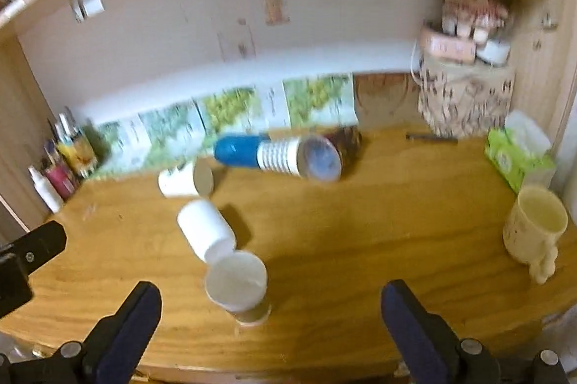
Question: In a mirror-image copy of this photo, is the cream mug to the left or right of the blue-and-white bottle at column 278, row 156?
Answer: Left.

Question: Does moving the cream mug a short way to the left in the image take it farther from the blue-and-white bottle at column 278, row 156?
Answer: No.

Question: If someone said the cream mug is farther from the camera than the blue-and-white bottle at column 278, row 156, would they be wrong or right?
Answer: Wrong.

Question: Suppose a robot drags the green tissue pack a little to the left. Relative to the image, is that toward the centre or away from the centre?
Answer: Toward the centre.

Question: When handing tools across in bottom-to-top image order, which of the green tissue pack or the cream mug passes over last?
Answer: The green tissue pack.

